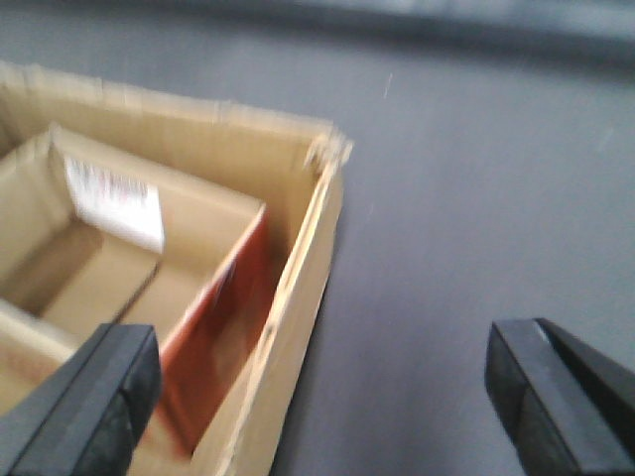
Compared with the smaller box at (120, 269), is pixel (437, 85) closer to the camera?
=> No
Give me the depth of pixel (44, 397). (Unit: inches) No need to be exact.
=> 3
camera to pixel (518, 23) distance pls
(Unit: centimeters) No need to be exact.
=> 73
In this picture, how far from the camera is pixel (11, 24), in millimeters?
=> 897
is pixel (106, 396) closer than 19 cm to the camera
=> Yes
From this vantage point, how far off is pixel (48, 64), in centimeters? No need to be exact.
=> 81
